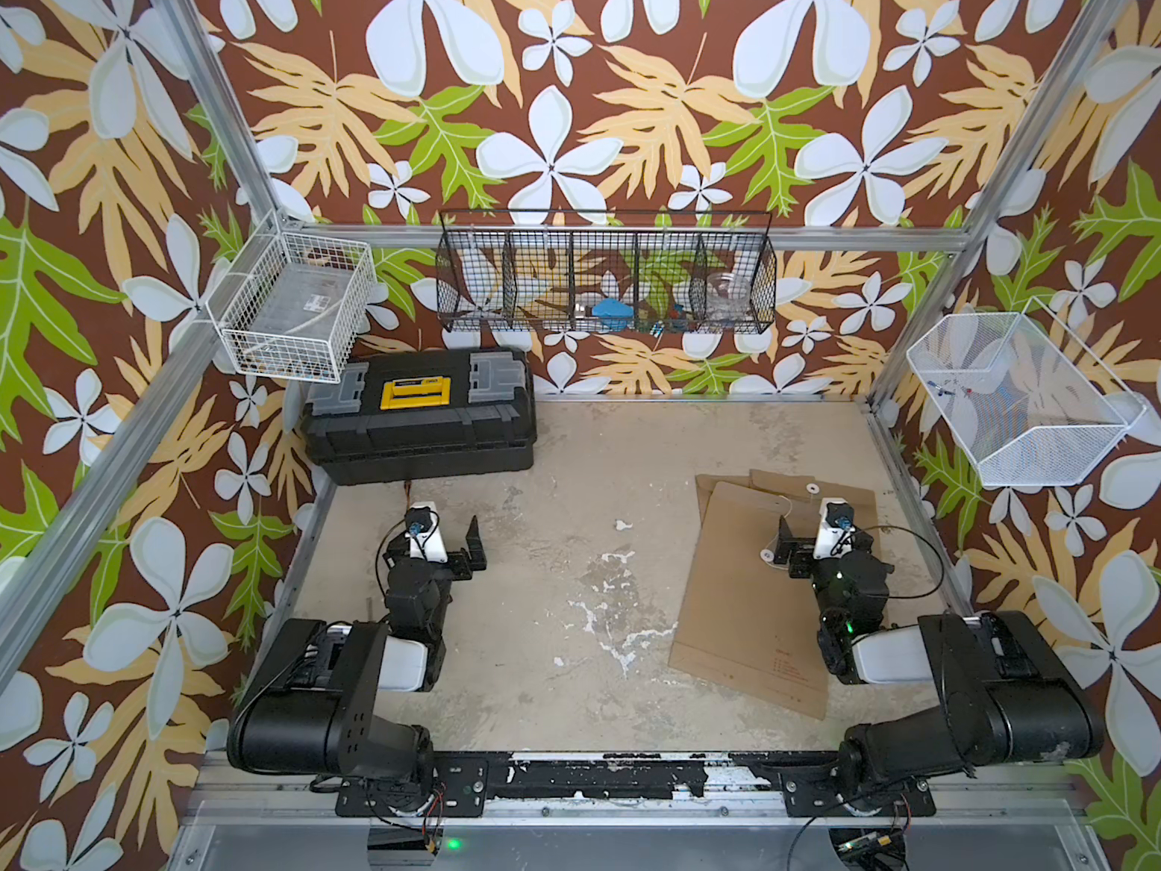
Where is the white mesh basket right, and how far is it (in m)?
(991, 375), 0.905 m
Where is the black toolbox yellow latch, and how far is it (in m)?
(414, 413), 0.977 m
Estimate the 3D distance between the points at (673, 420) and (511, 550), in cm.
45.6
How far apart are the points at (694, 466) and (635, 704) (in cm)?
47.8
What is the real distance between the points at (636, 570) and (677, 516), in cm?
14.0
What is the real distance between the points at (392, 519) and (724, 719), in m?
0.670
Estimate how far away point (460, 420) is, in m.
0.964
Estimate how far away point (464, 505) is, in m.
1.056
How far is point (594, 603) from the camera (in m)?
0.928
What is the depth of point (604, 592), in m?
0.940
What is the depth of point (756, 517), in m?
1.025
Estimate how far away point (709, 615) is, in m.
0.918
